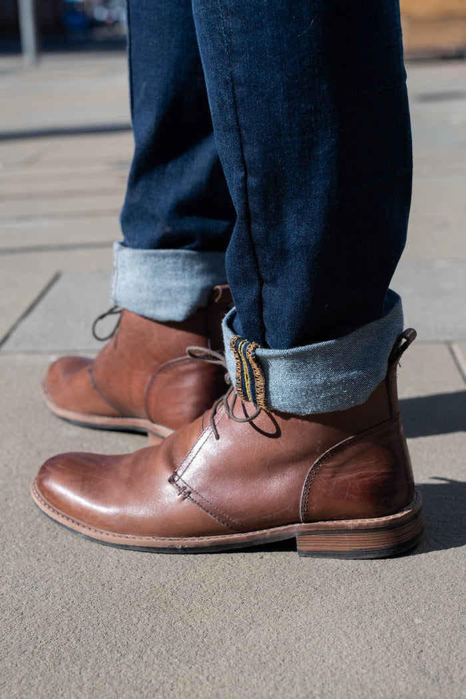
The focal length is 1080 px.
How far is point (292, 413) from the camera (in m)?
0.836
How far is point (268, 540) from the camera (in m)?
0.868
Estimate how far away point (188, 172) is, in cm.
97.1
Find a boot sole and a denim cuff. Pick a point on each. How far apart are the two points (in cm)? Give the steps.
Boot sole: at (305, 535), depth ≈ 86.3 cm
Denim cuff: at (315, 367), depth ≈ 80.9 cm
Offset in the image plane ≈ 13.6 cm
Depth offset = 86.3 − 80.9 = 5.4 cm
Total distance = √(offset in the image plane² + depth offset²) = √(13.6² + 5.4²) = 14.6 cm
